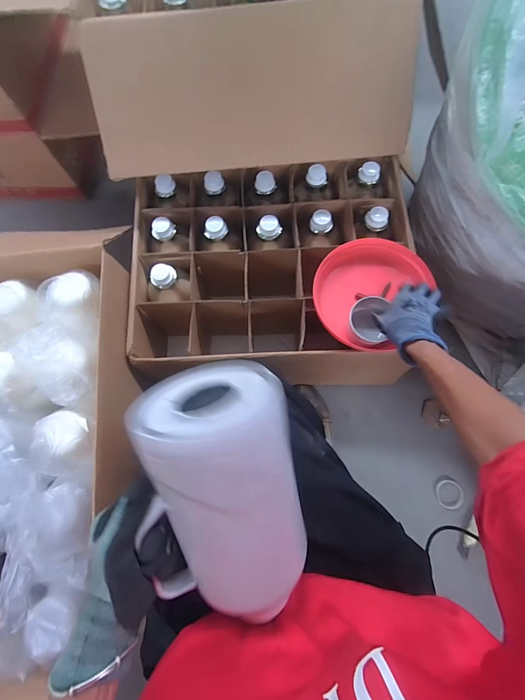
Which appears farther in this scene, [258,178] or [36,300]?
[258,178]

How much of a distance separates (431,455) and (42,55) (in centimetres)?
141.3

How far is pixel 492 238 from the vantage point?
1.837 ft

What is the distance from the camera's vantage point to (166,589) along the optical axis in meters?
0.319

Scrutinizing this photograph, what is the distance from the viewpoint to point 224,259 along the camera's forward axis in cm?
71.4

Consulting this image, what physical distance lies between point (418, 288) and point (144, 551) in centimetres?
53.3

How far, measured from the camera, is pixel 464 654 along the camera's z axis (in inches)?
13.28

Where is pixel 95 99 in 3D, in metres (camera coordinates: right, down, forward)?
(-0.314, -0.472, 0.601)

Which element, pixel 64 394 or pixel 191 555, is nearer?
pixel 191 555

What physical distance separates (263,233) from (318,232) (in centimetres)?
13.1

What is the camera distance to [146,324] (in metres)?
0.767

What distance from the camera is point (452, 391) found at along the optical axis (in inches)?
14.87

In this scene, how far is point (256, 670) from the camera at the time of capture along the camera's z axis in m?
0.299

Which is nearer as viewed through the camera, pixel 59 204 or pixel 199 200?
pixel 199 200

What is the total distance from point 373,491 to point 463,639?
1.558 feet

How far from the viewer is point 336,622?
1.121ft

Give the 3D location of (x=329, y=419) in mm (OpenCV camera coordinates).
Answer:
(168, 174, 801)

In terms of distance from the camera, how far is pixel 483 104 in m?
0.406

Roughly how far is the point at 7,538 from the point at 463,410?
0.699 metres

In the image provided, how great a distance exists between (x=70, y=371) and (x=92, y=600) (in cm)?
38.2

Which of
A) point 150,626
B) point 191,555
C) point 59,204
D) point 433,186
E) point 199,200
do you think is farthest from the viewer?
point 59,204

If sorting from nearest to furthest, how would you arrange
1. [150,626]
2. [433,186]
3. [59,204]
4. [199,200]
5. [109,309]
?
[150,626]
[109,309]
[433,186]
[199,200]
[59,204]

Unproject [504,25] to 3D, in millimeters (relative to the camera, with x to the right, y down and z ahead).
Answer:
(294, -393, 386)
